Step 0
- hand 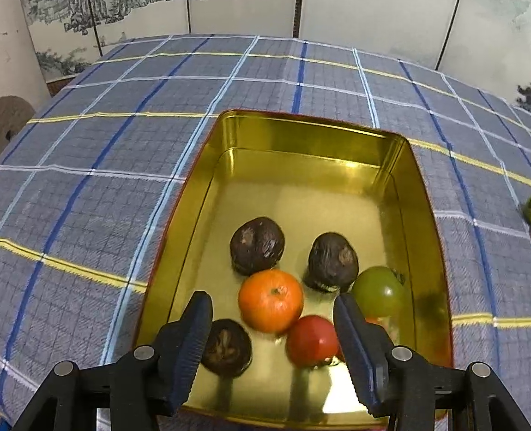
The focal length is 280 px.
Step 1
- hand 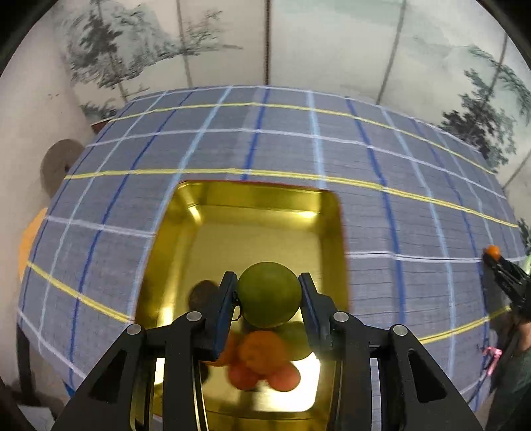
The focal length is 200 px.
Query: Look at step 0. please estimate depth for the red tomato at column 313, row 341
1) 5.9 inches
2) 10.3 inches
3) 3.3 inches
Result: 1) 5.9 inches
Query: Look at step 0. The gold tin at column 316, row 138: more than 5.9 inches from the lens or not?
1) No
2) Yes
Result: 2) Yes
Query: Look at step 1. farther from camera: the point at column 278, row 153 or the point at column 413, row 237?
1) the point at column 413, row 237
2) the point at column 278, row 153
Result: 2) the point at column 278, row 153
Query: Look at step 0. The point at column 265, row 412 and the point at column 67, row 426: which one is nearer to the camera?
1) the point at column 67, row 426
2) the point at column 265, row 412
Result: 1) the point at column 67, row 426
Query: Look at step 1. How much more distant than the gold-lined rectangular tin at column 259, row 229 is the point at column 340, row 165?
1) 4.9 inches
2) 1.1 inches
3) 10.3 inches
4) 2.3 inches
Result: 4) 2.3 inches
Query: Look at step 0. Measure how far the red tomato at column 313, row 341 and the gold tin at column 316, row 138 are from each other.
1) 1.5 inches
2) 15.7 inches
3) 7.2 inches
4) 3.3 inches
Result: 3) 7.2 inches
